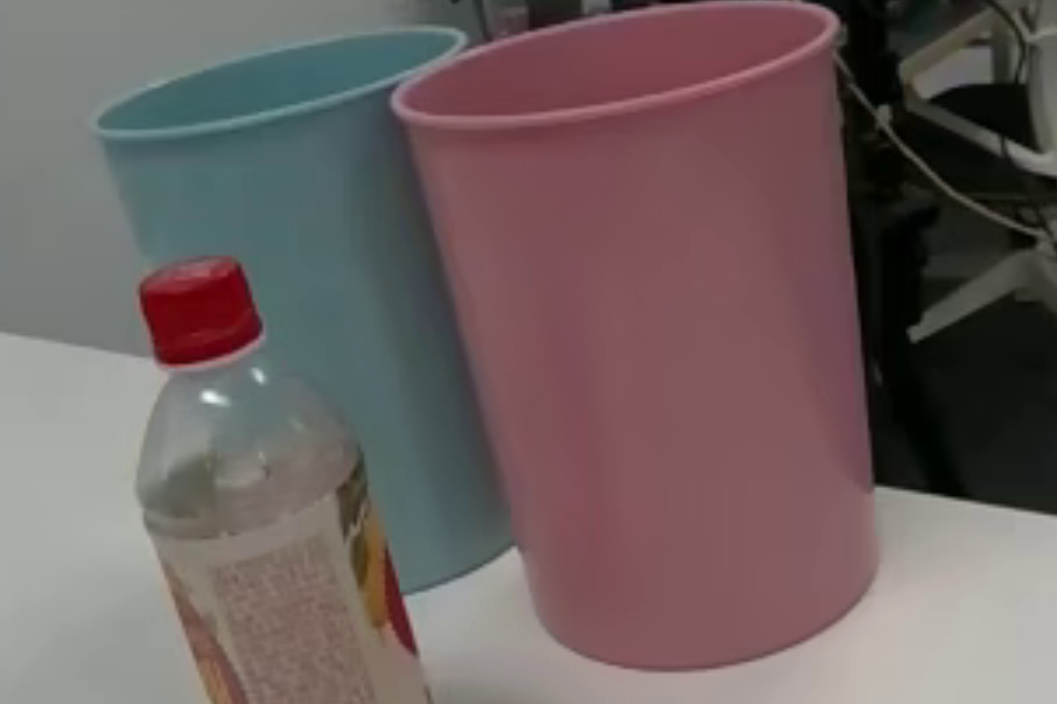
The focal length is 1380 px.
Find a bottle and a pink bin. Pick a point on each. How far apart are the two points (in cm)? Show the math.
Bottle: pixel (292, 597), depth ≈ 40.4 cm
Pink bin: pixel (645, 323), depth ≈ 46.4 cm
Gap across the image ≈ 13.4 cm
Depth gap = 46.4 - 40.4 = 6.0 cm
Total distance = √(gap across the image² + depth gap²) = √(13.4² + 6.0²) = 14.7 cm
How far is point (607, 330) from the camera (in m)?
0.47
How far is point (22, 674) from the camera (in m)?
0.61
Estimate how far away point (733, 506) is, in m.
0.50
